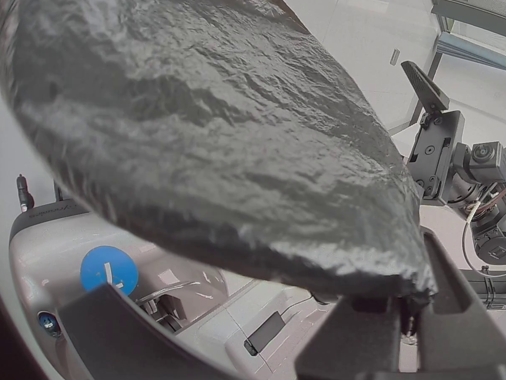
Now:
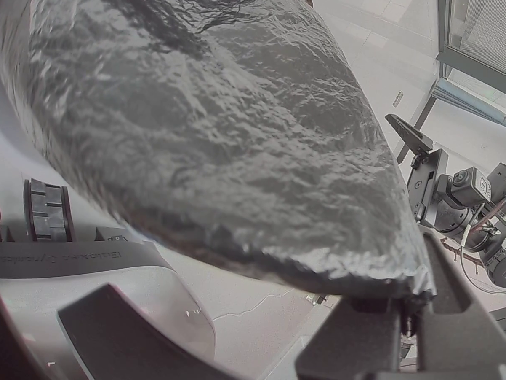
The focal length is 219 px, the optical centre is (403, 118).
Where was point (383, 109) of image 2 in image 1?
[381, 69]
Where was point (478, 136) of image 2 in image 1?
[489, 86]
